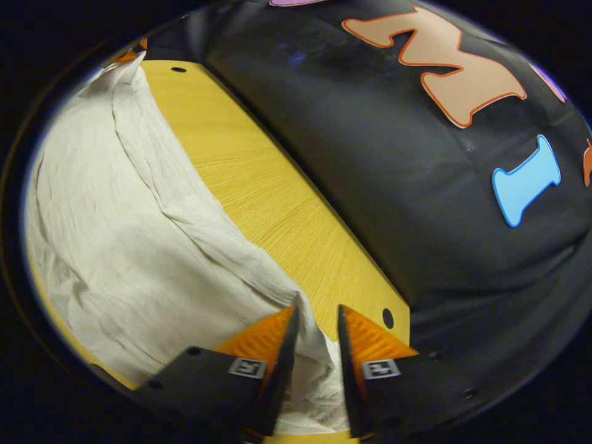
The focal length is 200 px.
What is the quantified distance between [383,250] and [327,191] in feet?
0.678

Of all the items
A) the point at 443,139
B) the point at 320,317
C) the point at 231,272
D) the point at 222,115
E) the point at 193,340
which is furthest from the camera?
the point at 222,115

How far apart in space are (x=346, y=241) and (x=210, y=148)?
32.4 centimetres

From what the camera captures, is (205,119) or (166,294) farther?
(205,119)

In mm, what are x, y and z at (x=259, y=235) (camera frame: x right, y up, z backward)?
(-45, -18, -240)

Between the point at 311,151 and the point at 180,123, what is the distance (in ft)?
0.883

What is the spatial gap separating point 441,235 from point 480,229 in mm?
102

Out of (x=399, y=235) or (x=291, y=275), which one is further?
(x=399, y=235)

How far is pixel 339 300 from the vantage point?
270mm

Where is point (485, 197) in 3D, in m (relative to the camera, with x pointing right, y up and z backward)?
(0.387, 0.063, -0.266)

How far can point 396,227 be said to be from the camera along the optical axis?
1.265ft

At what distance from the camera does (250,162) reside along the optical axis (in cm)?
31.2

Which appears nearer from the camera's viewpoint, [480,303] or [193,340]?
[193,340]

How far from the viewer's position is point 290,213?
0.316 metres

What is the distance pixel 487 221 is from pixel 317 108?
17.95 inches

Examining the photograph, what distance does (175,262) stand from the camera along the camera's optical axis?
0.453ft

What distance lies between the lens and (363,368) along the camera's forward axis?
0.056 meters

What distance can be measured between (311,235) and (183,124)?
0.302 m

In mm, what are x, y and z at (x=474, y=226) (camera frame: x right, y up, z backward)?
(381, -8, -298)

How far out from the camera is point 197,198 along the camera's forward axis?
180mm

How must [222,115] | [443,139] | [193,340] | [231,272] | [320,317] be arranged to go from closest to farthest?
[193,340] → [231,272] → [320,317] → [443,139] → [222,115]

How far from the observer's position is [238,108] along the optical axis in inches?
15.90

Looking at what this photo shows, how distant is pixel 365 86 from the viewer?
0.895ft
